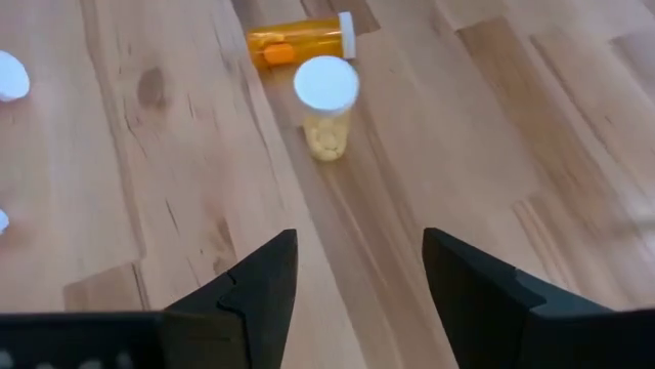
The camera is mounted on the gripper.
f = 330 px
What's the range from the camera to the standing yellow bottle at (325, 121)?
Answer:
146mm.
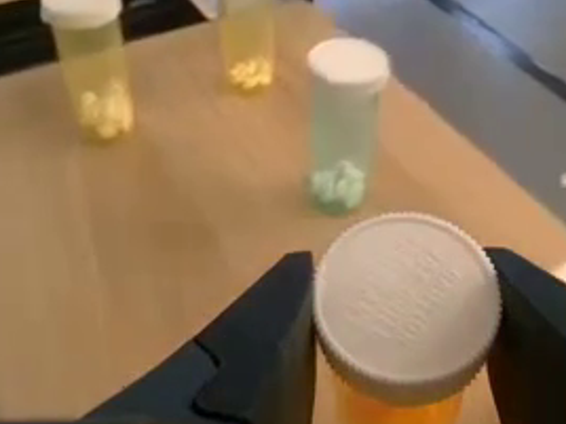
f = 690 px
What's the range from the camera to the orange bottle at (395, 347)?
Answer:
90mm.
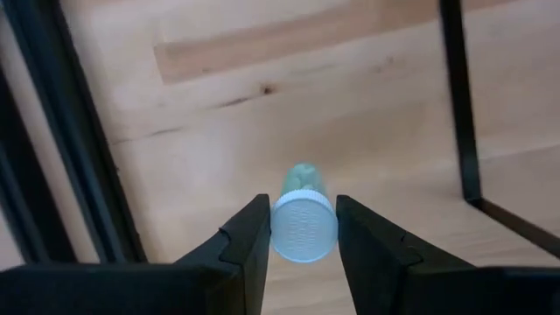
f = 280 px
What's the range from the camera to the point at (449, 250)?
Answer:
190mm.
